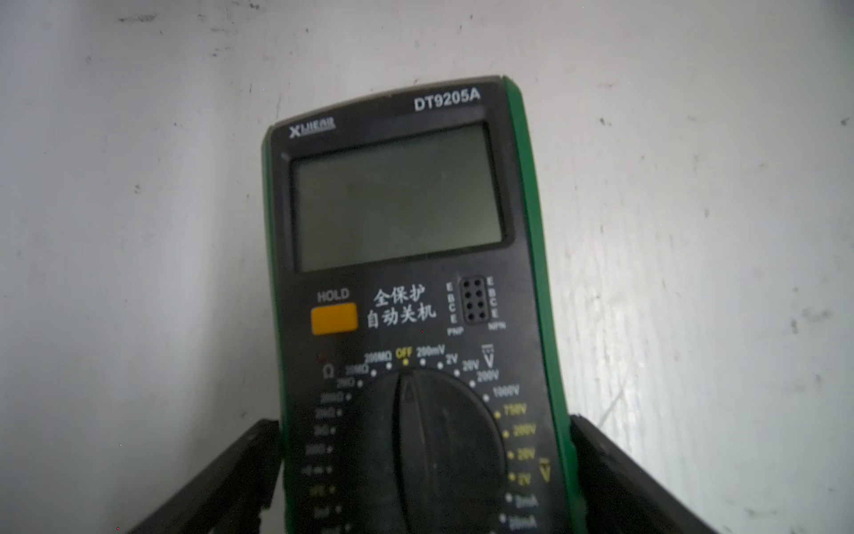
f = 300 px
Lateral offset, tool tip to the green-edged black multimeter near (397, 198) (centimeters)?
Left 0.7 centimetres.
Up or down in the image to point at the green-edged black multimeter?
A: down
B: up
B
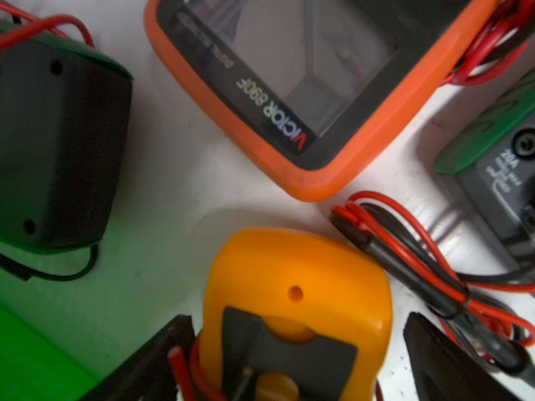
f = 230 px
Up or down in the image to point at the yellow multimeter near (295, 278)?
A: up
B: down
A
